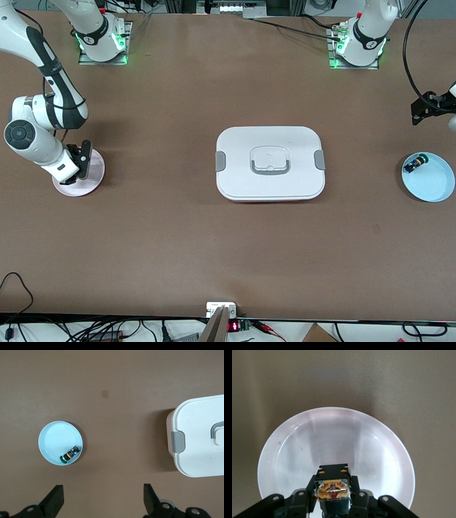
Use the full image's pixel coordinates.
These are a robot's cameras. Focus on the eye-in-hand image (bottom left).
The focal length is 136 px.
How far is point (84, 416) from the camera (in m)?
0.554
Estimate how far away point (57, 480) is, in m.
0.595
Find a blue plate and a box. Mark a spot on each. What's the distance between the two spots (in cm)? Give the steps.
Blue plate: at (54, 442), depth ≈ 57.2 cm
Box: at (199, 441), depth ≈ 39.3 cm
Difference across the image ≈ 50.1 cm
Depth difference = 57.2 - 39.3 = 17.9 cm
Distance = √(difference across the image² + depth difference²) = √(50.1² + 17.9²) = 53.2 cm
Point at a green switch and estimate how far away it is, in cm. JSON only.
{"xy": [71, 454], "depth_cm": 53.6}
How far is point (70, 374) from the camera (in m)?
0.536
